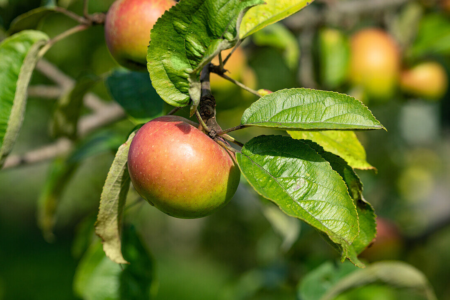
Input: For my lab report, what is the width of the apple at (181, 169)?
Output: The width across the apple at (181, 169) works out to 7.0 centimetres.
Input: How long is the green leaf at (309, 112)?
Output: A ruler laid along the green leaf at (309, 112) would read about 8.4 centimetres.
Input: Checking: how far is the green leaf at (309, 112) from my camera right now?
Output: The camera is separated from the green leaf at (309, 112) by 33.9 centimetres.
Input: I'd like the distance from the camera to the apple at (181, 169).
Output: From the viewpoint of this photo, the apple at (181, 169) is 33.7 centimetres away.
